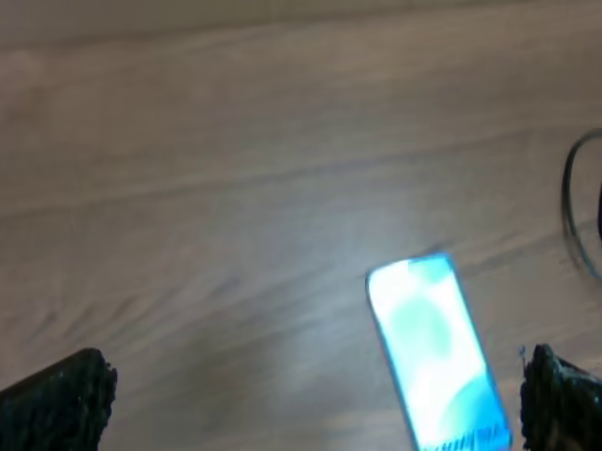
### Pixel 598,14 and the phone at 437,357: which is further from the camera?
Pixel 598,14

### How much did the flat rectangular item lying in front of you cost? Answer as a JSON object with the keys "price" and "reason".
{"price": null, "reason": "I can't tell what it cost from a photo."}

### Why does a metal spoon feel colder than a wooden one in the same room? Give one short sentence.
Metal conducts heat away from your hand faster than wood does.

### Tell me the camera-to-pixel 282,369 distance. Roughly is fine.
351mm

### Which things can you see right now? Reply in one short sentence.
I can see a bright blue-and-white rectangular object, a dark cable, a brown wood-grain surface and two dark gripper fingertips.

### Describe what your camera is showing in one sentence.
My gripper's two dark fingertips are at the bottom corners of a slightly blurry view of a brown wood-grain surface, with a glowing blue-and-white rectangular object on it and a dark cable at the right edge.

